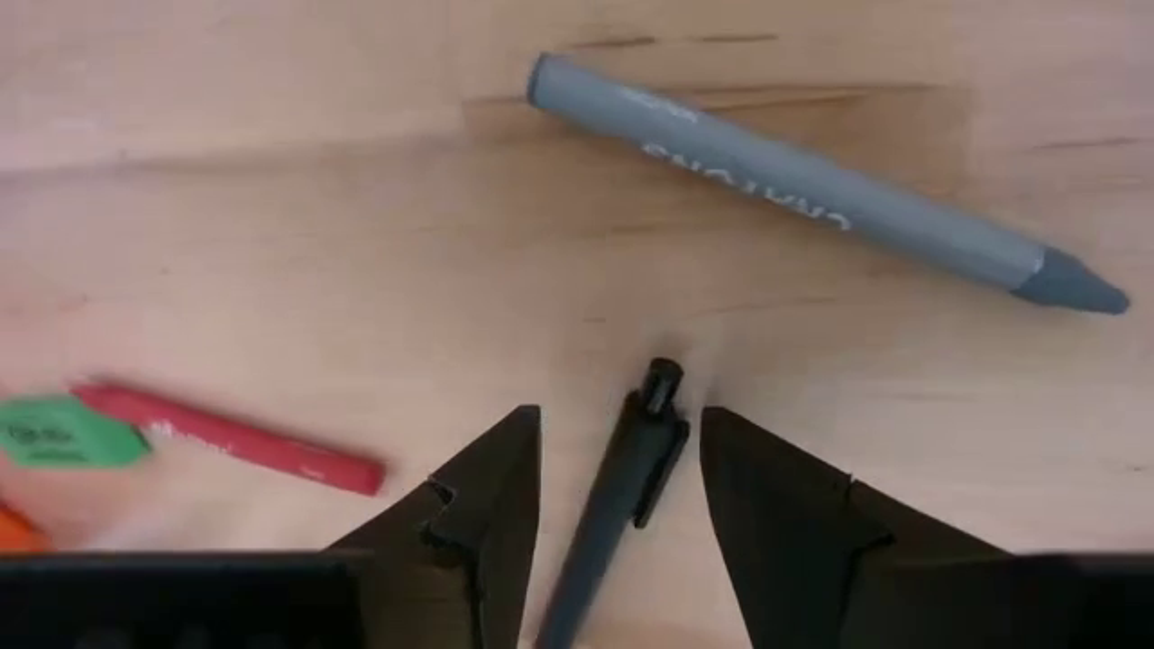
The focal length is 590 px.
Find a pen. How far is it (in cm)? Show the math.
Location: (613, 514)
Edge pixels: (589, 497), (647, 520)
Span in pixels = sqrt((647 - 589)**2 + (520 - 497)**2) = 62 px
True span ~ 1.3 cm
Distance from the camera = focal length * true span / span in pixels = 590 * 1.3 / 62 = 12.4 cm
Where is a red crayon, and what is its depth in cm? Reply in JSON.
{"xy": [237, 438], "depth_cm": 14.5}
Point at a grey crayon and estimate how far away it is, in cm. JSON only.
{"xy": [821, 172], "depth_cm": 7.9}
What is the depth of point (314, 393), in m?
0.135
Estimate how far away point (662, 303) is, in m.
0.101
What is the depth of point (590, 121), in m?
0.083
